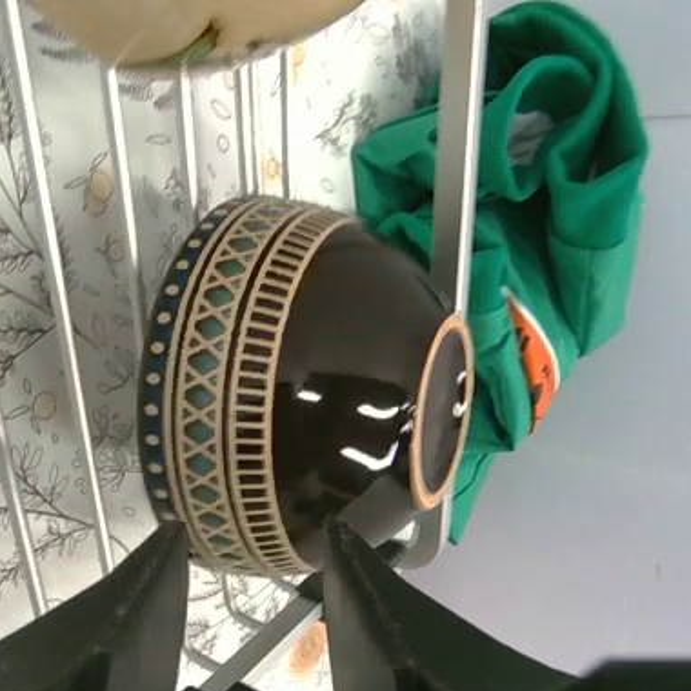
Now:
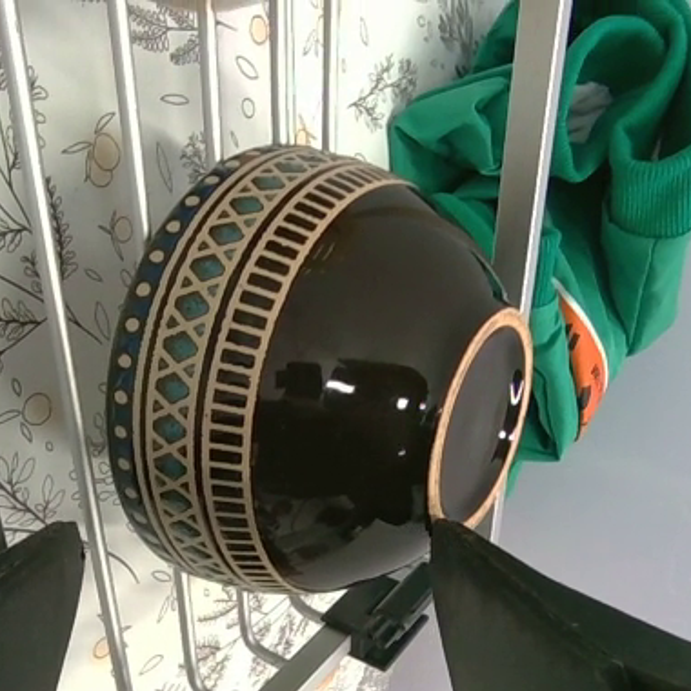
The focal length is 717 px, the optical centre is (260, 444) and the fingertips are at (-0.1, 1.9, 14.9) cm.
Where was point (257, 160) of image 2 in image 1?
[241, 208]
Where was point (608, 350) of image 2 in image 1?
[558, 350]
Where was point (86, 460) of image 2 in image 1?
[89, 451]
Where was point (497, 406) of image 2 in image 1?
[446, 402]
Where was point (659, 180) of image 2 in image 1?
[590, 199]
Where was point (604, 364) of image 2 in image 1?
[554, 364]
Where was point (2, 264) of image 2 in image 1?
[15, 282]
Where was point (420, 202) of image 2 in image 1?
[372, 239]
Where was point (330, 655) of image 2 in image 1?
[303, 618]
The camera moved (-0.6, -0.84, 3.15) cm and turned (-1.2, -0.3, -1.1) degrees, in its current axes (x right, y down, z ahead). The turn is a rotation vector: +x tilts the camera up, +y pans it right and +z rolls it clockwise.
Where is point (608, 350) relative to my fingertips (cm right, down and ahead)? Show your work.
Match in image 1: (558, 350)
Lens distortion: small
With the camera's turn undone = (558, 350) rotated by (1.2, 0.3, 1.1) degrees = (565, 340)
Parallax in x = 565 − 608 = -43 px
Pixels from centre = 565 − 260 = 305 px
Depth = (focal length × move right − pixels from centre × move ahead) ÷ parallax = (717 × (-0.6) − 305 × 3.15) ÷ (-43) = (-430.2 − 960.75) ÷ (-43) = -1390.95 ÷ (-43) = 32.3 cm
Right of the camera = (x − centre x) × depth ÷ focal length = (608 − 260) × 32.3 ÷ 717 = 15.7 cm
Down from the camera = (y − centre y) × depth ÷ focal length = (350 − 444) × 32.3 ÷ 717 = -4.2 cm
From the fingertips = (right, down, depth) − fingertips = (15.7, -4.2, 32.3) − (-0.1, 1.9, 14.9) = (15.8, -6.1, 17.4) cm
Would closing now pinch that exact spot? no
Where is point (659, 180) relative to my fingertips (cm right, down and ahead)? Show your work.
Match in image 1: (590, 199)
Lens distortion: small
With the camera's turn undone = (590, 199) rotated by (1.2, 0.3, 1.1) degrees = (602, 188)
Parallax in x = 602 − 659 = -57 px
Pixels from centre = 602 − 260 = 342 px
Depth = (focal length × move right − pixels from centre × move ahead) ÷ parallax = (717 × (-0.6) − 342 × 3.15) ÷ (-57) = (-430.2 − 1077.3) ÷ (-57) = -1507.5 ÷ (-57) = 26.4 cm
Right of the camera ≈ 14.8 cm
Down from the camera ≈ -9.9 cm
From the fingertips = (right, down, depth) − fingertips = (14.8, -9.9, 26.4) − (-0.1, 1.9, 14.9) = (14.9, -11.8, 11.5) cm
Would closing now pinch that exact spot? no
